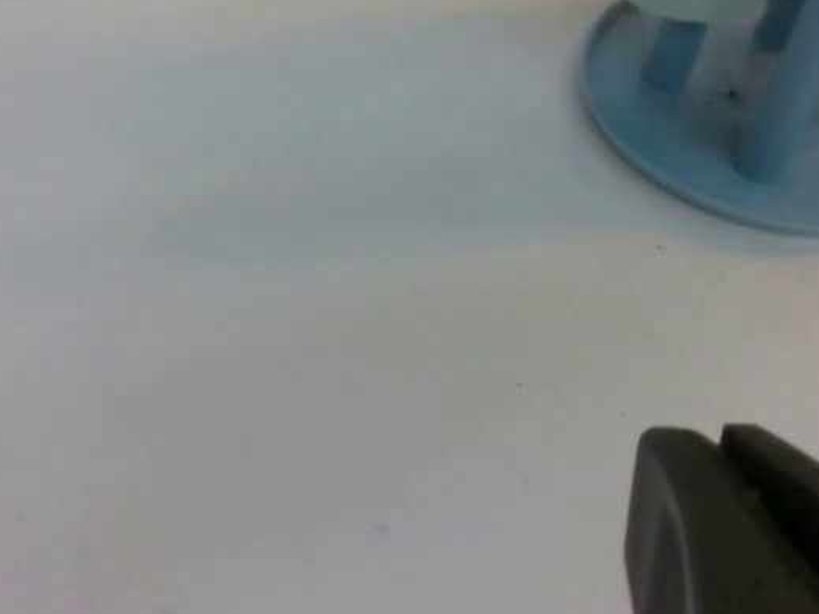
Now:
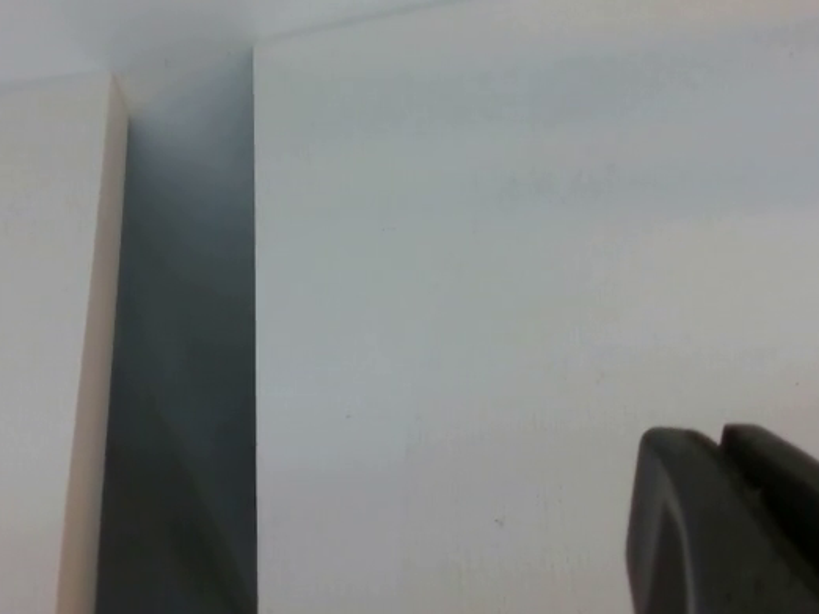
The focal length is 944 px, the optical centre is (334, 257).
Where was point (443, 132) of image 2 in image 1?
[74, 165]
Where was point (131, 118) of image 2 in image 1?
out of view
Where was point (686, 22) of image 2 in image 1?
[301, 28]
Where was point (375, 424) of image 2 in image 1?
[22, 525]
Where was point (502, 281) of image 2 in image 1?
[138, 347]
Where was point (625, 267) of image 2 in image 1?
[246, 323]
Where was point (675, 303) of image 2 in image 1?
[287, 360]
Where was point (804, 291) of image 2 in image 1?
[388, 338]
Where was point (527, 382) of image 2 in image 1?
[162, 459]
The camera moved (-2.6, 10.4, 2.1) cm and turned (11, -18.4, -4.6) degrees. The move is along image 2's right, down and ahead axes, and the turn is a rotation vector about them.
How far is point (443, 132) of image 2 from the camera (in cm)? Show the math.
Match in image 1: (74, 165)
Lens distortion: small
With the camera's turn undone = (74, 165) rotated by (-11, 18.4, 4.6) degrees = (385, 340)
Shift in y = 340 - 132 = 208 px
Pixels from centre = 340 - 257 = 83 px
Depth = (focal length * move down - pixels from centre * move ahead) / shift = (944 * 10.4 - 83 * 2.1) / 208 = (9817.6 - 174.3) / 208 = 9643.3 / 208 = 46.4 cm
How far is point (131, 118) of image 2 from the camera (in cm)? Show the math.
Match in image 1: out of view, so can't triangulate
Depth ≈ 59.9 cm
